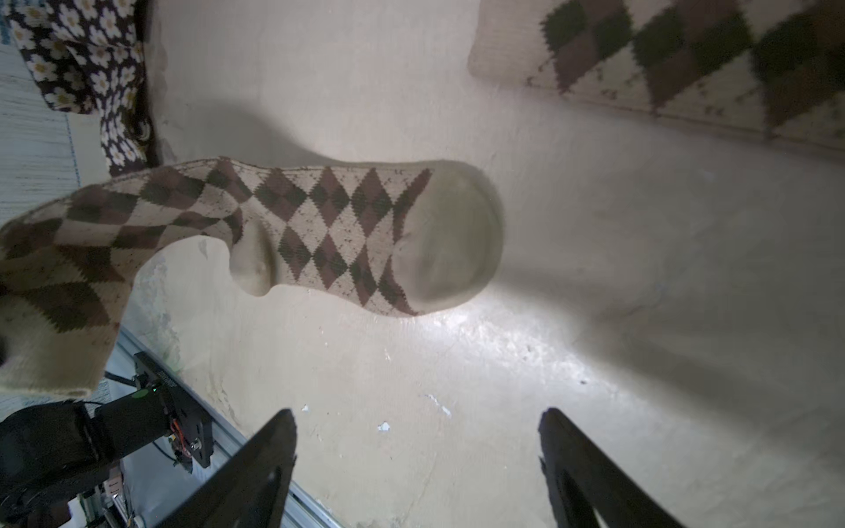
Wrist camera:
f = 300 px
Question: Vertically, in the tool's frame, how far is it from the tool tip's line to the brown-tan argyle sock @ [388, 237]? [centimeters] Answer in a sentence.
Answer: For the arm to point straight at the brown-tan argyle sock @ [388, 237], its up/down shift in the gripper's own frame is 2.7 cm up.

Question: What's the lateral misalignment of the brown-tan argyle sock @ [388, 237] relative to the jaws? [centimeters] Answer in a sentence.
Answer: With respect to the gripper tips, the lateral displacement of the brown-tan argyle sock @ [388, 237] is 1.7 cm to the left.

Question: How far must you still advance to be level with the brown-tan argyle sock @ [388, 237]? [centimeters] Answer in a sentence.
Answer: The forward distance from the fingertips along the gripper's pointing direction to the brown-tan argyle sock @ [388, 237] is 8.7 cm.

